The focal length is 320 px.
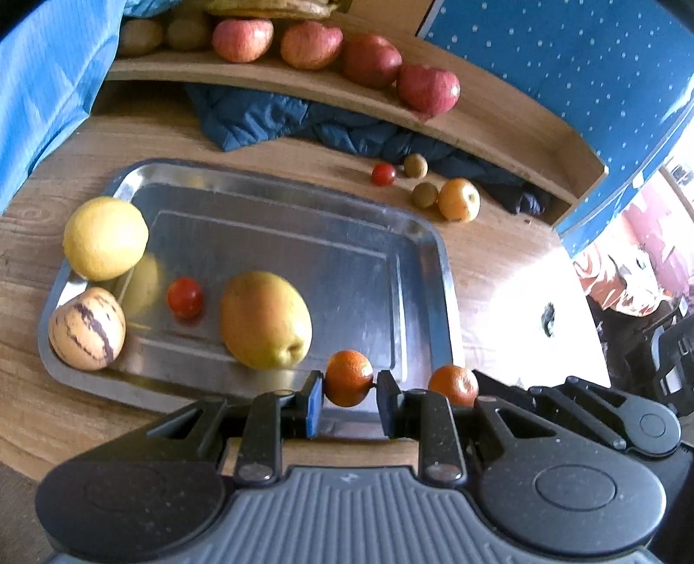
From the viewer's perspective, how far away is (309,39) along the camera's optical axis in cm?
23.9

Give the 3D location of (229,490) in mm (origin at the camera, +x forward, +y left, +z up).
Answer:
(53, 24, -39)

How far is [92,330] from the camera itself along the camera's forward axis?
0.416 ft

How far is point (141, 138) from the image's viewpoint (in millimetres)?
251

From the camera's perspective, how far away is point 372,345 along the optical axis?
225mm

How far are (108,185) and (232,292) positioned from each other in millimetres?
186

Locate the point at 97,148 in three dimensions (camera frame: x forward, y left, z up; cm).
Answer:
(22.8, 25.9, 15.6)

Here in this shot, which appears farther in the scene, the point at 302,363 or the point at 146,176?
the point at 146,176

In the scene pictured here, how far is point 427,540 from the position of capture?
0.134 feet

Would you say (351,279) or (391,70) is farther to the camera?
(391,70)

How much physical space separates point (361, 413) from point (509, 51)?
0.447 metres

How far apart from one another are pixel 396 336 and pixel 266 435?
0.171m

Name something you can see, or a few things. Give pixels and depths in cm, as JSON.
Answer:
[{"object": "yellow pear", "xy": [265, 320], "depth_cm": 15.7}, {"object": "lemon", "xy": [105, 237], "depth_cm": 14.9}, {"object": "striped pepino melon", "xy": [87, 329], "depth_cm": 12.4}, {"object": "cherry tomato", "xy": [185, 298], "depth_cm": 17.9}, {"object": "yellow-orange apple", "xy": [459, 200], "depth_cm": 29.6}, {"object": "steel tray", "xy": [278, 208], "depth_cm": 25.7}]

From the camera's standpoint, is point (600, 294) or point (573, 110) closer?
point (573, 110)

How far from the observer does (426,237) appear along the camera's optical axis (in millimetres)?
285

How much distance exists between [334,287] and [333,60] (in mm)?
253

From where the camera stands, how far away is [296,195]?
10.27 inches

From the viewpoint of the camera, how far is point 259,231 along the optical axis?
24.1cm
